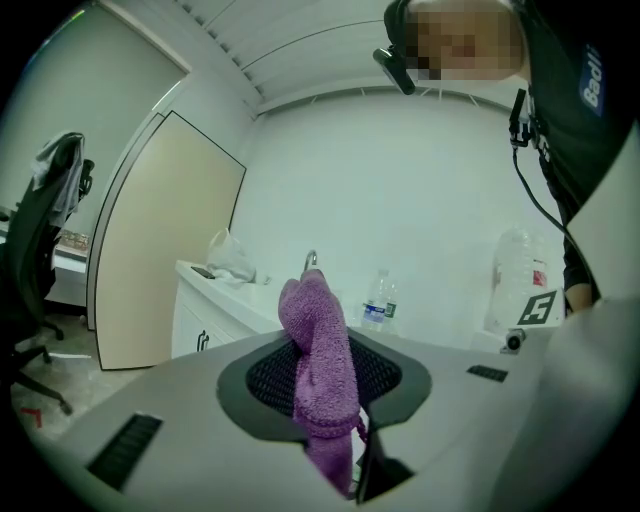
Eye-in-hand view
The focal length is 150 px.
Point to a cabinet. (x=212, y=322)
